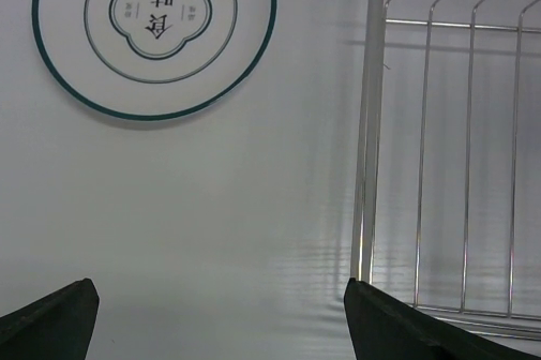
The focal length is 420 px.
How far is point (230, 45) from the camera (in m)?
0.312
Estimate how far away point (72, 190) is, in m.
0.307
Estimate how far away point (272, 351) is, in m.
0.286
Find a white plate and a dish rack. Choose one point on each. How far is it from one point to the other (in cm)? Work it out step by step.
White plate: at (141, 49), depth ≈ 31.5 cm
Dish rack: at (465, 213), depth ≈ 29.3 cm
Difference across the image ≈ 26.4 cm
Depth difference = 31.5 - 29.3 = 2.2 cm
Straight-line distance = √(difference across the image² + depth difference²) = √(26.4² + 2.2²) = 26.5 cm
